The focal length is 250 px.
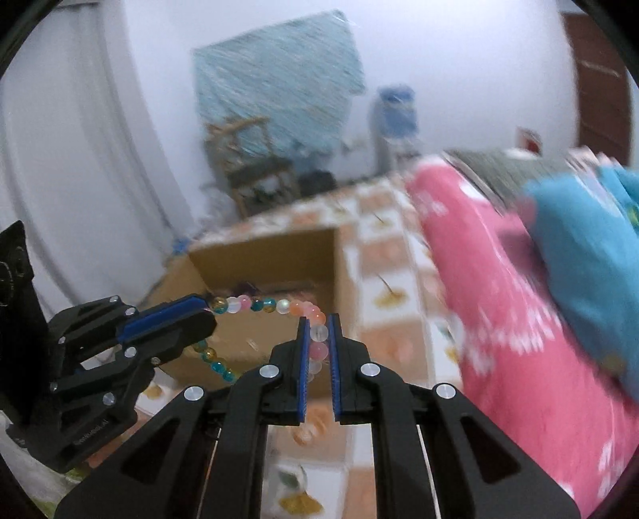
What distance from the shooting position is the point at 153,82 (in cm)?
106.7

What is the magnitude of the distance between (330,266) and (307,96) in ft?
5.588

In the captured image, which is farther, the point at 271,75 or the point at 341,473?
the point at 271,75

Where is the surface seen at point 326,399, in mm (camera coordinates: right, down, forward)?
(12, 173, 279)

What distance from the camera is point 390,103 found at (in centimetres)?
136.7

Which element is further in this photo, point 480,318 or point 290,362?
point 480,318

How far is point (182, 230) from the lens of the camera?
5.661 feet

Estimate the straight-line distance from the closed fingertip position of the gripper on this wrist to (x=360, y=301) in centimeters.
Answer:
26.6

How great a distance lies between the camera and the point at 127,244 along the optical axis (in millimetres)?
1252

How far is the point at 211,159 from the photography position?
183.6 centimetres

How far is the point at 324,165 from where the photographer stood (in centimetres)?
192.8

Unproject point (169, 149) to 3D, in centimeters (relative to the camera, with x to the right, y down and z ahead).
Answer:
(-102.7, -80.5, 136.7)

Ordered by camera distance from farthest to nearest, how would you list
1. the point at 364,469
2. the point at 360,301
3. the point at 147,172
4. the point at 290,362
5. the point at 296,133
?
the point at 296,133, the point at 147,172, the point at 360,301, the point at 364,469, the point at 290,362

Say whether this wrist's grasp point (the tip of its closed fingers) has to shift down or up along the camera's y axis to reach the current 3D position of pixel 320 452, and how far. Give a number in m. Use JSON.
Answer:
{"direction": "down", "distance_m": 0.183}

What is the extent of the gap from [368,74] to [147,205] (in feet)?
6.178

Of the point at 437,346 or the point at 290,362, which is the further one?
the point at 437,346

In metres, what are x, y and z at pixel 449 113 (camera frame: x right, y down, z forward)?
(1.049, -1.181, 1.464)

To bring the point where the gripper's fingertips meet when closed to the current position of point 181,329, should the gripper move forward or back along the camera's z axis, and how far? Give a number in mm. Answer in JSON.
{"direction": "back", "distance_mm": 21}

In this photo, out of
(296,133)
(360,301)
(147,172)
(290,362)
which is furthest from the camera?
(296,133)

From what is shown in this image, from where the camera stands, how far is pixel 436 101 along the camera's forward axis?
142.3cm

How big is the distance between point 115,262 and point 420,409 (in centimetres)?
166.7

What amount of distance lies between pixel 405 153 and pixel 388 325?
1.614 m

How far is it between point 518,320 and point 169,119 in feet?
6.694

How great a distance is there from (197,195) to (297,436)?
1866 millimetres

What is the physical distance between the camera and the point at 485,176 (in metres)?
0.481

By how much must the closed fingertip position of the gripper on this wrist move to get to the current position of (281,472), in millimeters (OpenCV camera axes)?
(-42, 208, 81)

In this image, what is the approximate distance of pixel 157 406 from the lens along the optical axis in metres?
0.297
